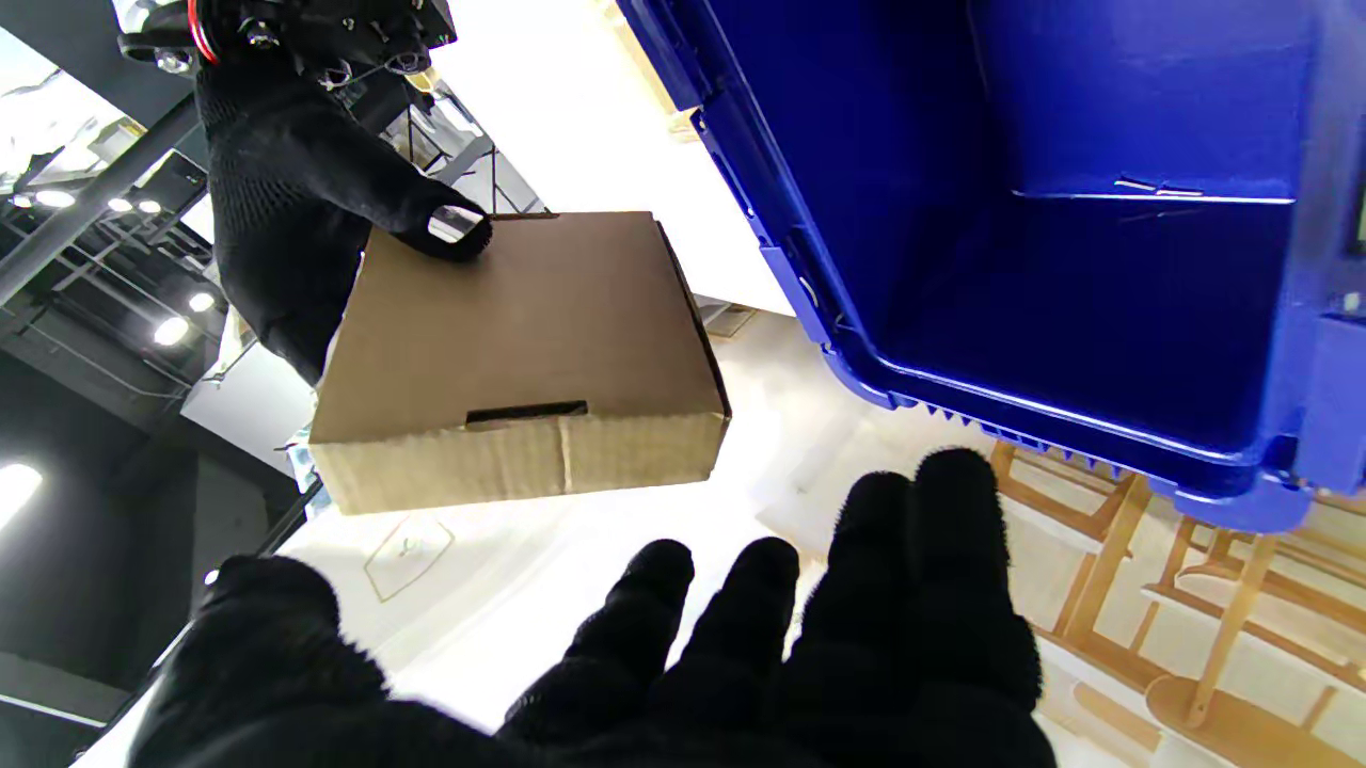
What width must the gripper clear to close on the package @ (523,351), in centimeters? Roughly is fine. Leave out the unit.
10
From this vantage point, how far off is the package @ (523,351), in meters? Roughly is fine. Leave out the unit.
0.16
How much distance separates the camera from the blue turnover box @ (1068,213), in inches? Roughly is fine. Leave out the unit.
12
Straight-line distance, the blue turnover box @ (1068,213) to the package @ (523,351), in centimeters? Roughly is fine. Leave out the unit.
30
